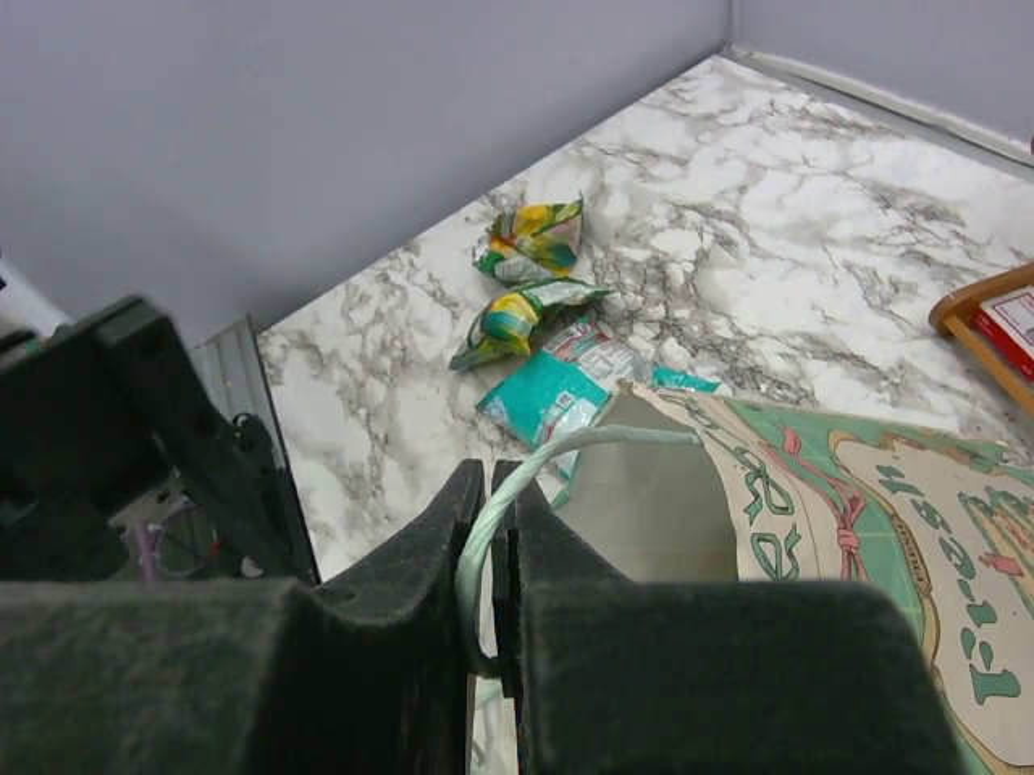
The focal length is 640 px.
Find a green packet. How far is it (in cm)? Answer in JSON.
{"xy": [504, 326], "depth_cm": 54.5}
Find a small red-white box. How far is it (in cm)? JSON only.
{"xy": [1004, 318], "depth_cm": 44.4}
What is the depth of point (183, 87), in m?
0.636
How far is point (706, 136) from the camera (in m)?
0.732
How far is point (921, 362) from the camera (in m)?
0.477
